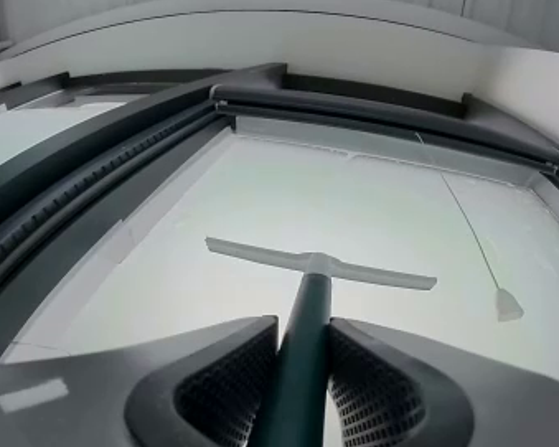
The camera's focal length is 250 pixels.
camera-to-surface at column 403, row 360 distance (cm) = 7
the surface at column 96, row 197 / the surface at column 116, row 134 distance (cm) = 10
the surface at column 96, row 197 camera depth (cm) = 26
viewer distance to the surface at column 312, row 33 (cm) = 93
